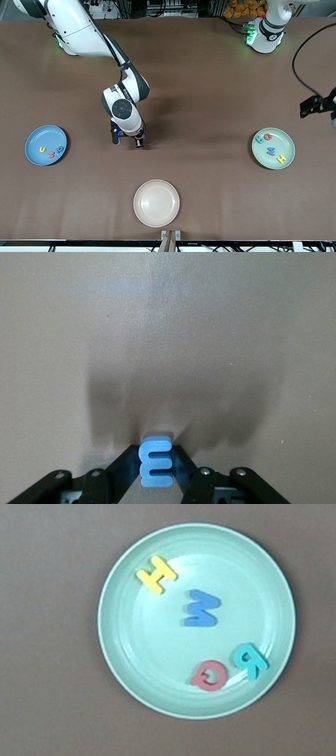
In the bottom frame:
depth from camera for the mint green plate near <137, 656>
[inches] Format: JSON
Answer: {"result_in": 22.3}
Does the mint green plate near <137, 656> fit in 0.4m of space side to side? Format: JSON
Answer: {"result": true}
